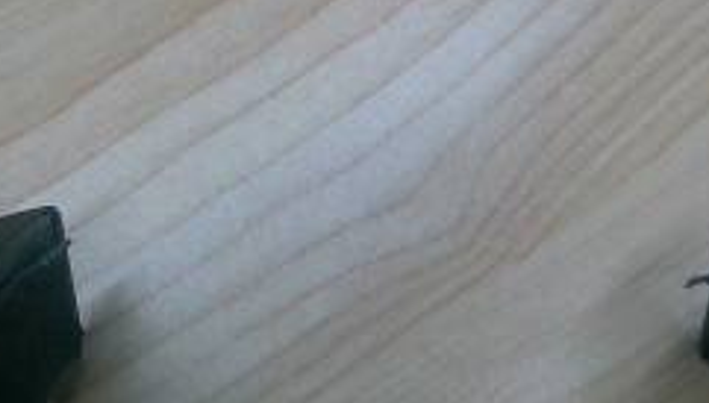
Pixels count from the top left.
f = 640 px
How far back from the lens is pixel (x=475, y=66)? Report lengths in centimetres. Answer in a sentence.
Pixel (x=475, y=66) appears at a camera distance of 11.9 cm.
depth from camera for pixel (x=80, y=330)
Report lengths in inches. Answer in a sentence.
From the lens, pixel (x=80, y=330) is about 3.7 in away.
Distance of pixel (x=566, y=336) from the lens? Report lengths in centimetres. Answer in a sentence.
Measured from the camera, pixel (x=566, y=336) is 9.7 cm away.
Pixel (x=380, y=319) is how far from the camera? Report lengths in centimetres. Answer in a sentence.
From the viewpoint of this photo, pixel (x=380, y=319) is 9.7 cm away.
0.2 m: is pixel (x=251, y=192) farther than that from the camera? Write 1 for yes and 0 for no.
0
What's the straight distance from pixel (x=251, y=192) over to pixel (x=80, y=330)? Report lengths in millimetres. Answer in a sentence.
As the crow flies, pixel (x=251, y=192) to pixel (x=80, y=330) is 34 mm.
